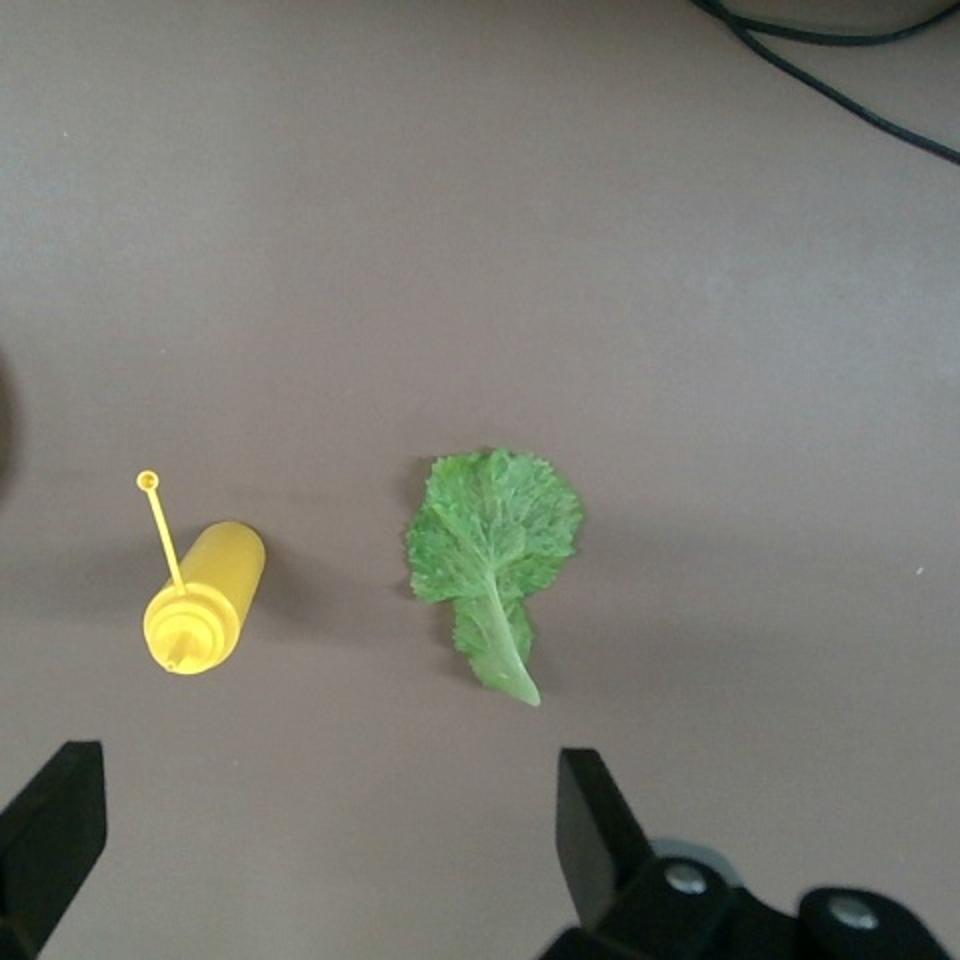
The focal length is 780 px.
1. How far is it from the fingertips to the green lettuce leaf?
Close to 0.357 meters.
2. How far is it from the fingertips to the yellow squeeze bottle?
Close to 0.226 meters.
